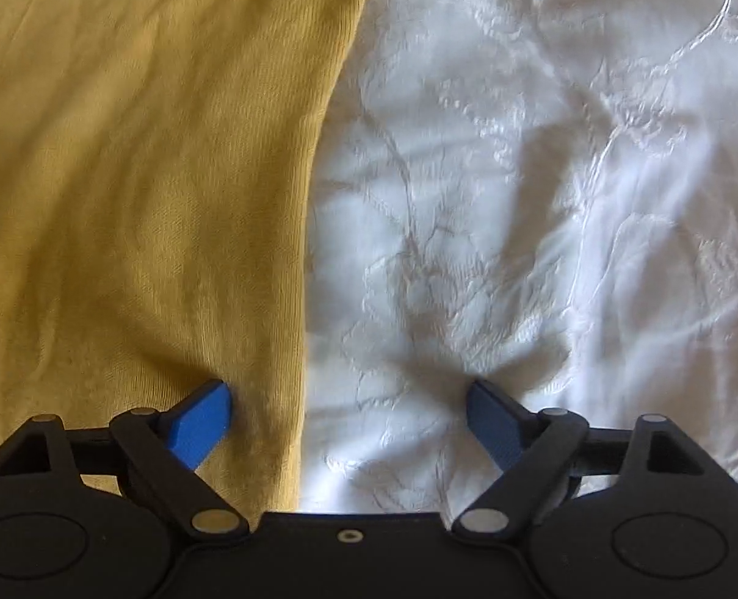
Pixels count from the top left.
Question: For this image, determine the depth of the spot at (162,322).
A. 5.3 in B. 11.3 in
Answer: A. 5.3 in

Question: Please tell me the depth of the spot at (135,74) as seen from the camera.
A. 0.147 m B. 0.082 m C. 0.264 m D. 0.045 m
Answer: A. 0.147 m

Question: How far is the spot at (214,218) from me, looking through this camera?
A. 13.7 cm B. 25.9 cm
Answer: A. 13.7 cm

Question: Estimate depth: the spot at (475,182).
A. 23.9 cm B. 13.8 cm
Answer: B. 13.8 cm

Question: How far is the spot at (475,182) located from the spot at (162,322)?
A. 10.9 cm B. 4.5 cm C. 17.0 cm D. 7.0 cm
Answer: A. 10.9 cm

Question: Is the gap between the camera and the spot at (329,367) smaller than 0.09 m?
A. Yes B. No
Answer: B. No

